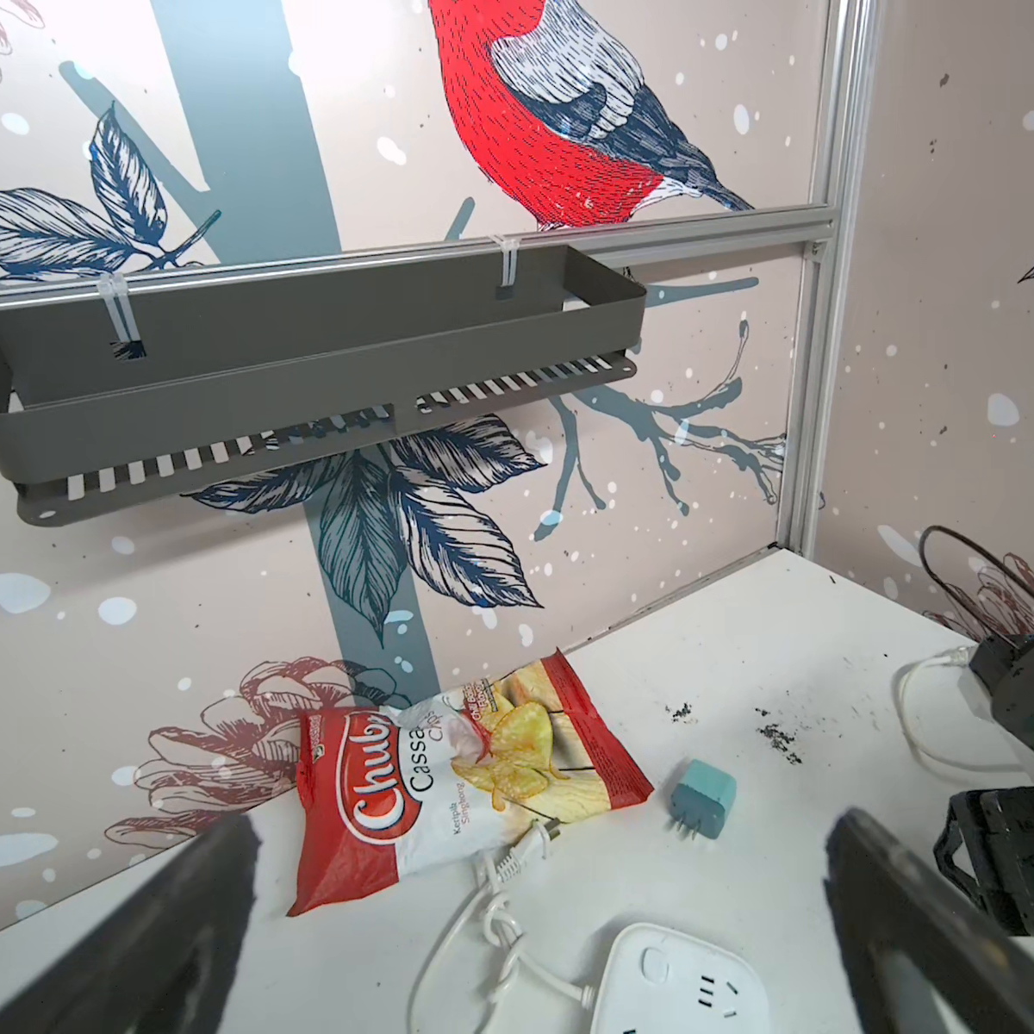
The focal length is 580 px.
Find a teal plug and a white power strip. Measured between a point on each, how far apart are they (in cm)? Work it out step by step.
Teal plug: at (705, 794), depth ≈ 47.5 cm
White power strip: at (675, 985), depth ≈ 35.7 cm
Gap across the image ≈ 7.5 cm
Depth gap = 47.5 − 35.7 = 11.8 cm
Distance = √(gap across the image² + depth gap²) = √(7.5² + 11.8²) = 14.0 cm
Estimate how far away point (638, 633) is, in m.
0.71
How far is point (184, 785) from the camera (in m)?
0.52
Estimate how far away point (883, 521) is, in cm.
76.8
